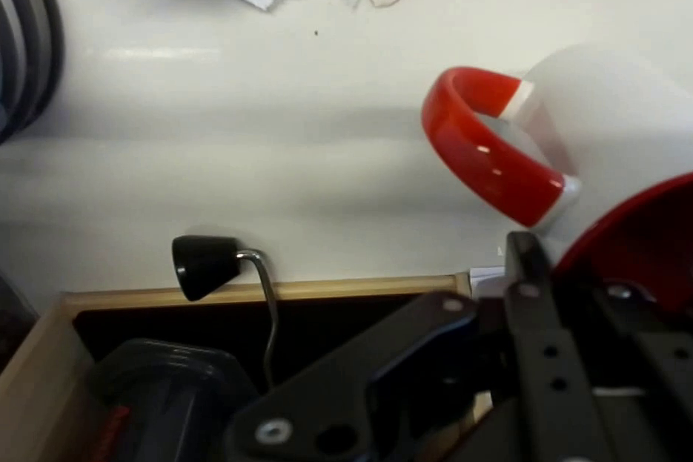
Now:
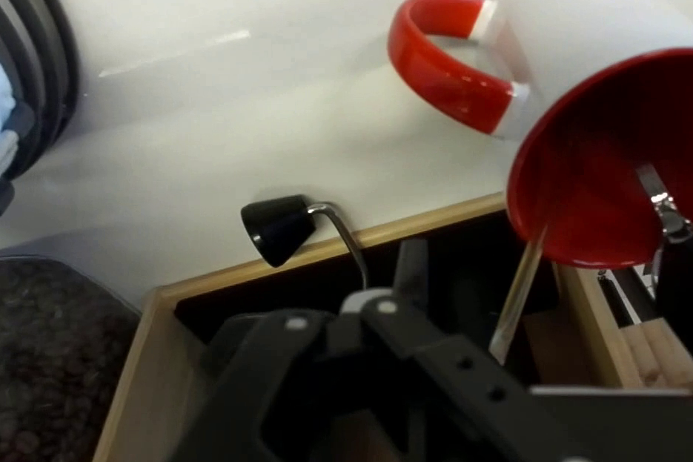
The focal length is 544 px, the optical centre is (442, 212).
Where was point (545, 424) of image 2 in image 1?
on the gripper
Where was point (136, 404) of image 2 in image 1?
[8, 408]
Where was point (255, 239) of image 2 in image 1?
[179, 270]
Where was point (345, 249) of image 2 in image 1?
[262, 297]
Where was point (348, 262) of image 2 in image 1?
[262, 309]
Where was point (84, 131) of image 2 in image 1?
[43, 134]
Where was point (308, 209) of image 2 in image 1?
[238, 253]
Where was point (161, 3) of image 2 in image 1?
[157, 47]
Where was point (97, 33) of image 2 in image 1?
[88, 55]
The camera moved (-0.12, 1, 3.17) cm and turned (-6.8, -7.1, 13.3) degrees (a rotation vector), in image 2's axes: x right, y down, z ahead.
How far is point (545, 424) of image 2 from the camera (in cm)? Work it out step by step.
Match in image 1: it moves with the camera, so can't triangulate
Estimated depth ≈ 7.7 cm
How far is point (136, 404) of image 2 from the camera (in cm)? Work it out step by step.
Match in image 1: (8, 408)
Lens distortion: small
Corrected for the turn = (8, 408) rotated by (6.8, 7.1, -13.3) degrees = (165, 401)
Parallax in x = 165 − 136 = 29 px
Pixels from centre = 165 − 442 = -277 px
Depth = (focal length × move right − pixels from centre × move ahead) ÷ parallax = (544 × (-0.12) − (-277) × 3.17) ÷ 29 = (-65.28 − (-878.09)) ÷ 29 = 812.81 ÷ 29 = 28.0 cm
